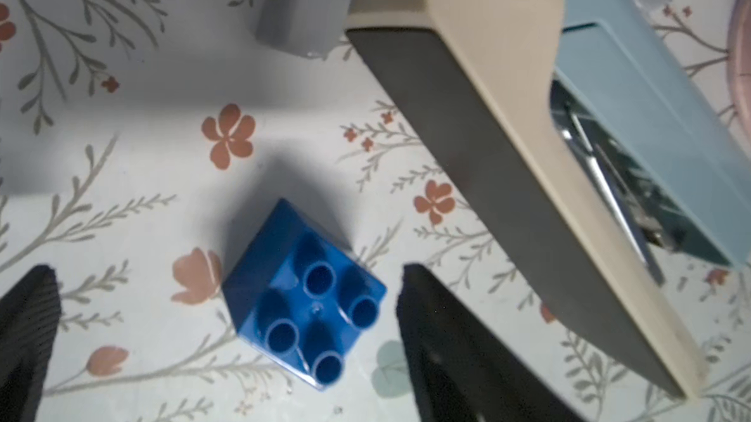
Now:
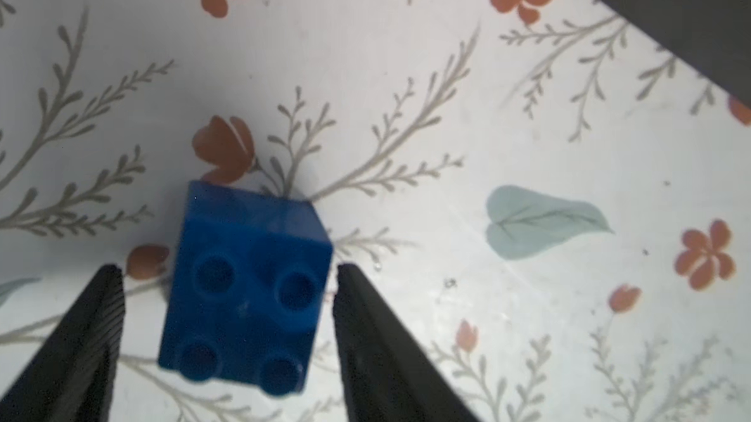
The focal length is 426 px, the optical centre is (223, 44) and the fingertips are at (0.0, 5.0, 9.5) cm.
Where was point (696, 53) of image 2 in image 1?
[529, 273]
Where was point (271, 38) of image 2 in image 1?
[256, 195]
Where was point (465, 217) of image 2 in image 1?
[361, 360]
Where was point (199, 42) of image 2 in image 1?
[201, 185]
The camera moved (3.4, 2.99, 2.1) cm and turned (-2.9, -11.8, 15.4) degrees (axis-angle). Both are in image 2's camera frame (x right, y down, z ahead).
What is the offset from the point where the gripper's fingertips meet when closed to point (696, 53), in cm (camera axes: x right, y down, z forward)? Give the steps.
In image 1: (529, 273)
Lens distortion: small, but non-square pixels can throw off triangulation
Depth by eye ≈ 10.0 cm
Right of the camera = (x - centre x) · depth / focal length = (696 - 223) · 10.0 / 426 = 11.1 cm
Down from the camera = (y - centre y) · depth / focal length = (53 - 44) · 10.0 / 426 = 0.2 cm
Offset = (right, down, depth) - fingertips = (11.1, 0.2, 10.0) - (0.0, 5.0, 9.5) = (11.1, -4.8, 0.5) cm
Between the fingers? no
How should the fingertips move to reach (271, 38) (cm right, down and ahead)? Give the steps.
In image 1: (256, 195)
Lens distortion: small, but non-square pixels can throw off triangulation
Depth by eye ≈ 10.3 cm
Right of the camera = (x - centre x) · depth / focal length = (271 - 223) · 10.3 / 426 = 1.2 cm
Down from the camera = (y - centre y) · depth / focal length = (38 - 44) · 10.3 / 426 = -0.1 cm
Offset = (right, down, depth) - fingertips = (1.2, -0.1, 10.3) - (0.0, 5.0, 9.5) = (1.2, -5.1, 0.8) cm
Between the fingers? no
